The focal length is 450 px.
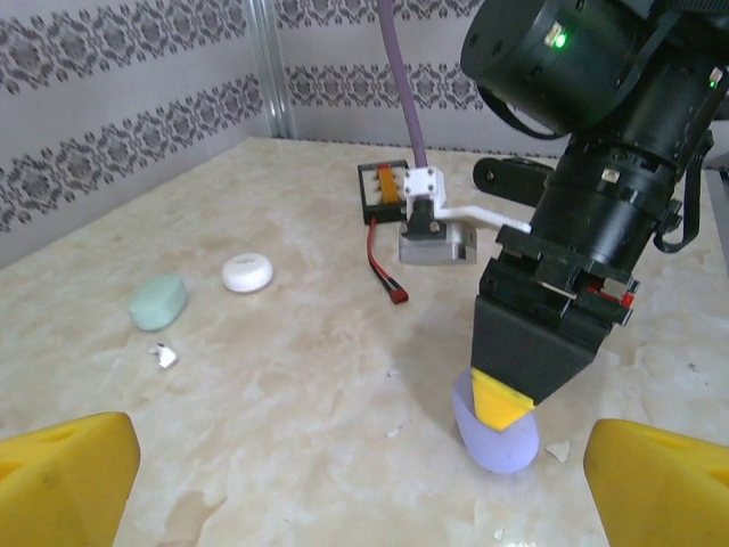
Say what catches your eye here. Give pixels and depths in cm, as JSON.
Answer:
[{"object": "red-tipped lead", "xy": [384, 277], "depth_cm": 41.0}, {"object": "white case", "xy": [246, 271], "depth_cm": 42.0}, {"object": "tiny whitish earbud", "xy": [166, 356], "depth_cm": 35.0}, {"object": "mint case", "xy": [157, 301], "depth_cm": 38.5}]

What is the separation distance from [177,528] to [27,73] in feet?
1.751

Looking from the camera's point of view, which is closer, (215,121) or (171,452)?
(171,452)

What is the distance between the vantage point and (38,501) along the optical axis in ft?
0.218

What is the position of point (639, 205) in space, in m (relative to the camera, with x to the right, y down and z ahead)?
(0.130, -0.033, 0.204)

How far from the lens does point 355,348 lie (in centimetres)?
34.8

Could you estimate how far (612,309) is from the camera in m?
0.198

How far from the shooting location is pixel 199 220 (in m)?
0.567

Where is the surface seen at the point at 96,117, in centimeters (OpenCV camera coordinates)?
(-34.3, -20.9, 58.4)

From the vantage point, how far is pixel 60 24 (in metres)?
0.529

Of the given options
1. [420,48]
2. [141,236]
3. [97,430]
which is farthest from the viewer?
[420,48]

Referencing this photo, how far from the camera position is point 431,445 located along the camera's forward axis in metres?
0.271

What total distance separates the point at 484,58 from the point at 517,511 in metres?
0.224

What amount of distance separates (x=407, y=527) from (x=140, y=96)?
0.651m

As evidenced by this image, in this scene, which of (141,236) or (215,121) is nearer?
(141,236)

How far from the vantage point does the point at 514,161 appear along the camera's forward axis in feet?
1.744

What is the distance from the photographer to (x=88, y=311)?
42.7cm

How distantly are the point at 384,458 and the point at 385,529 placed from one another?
0.042m
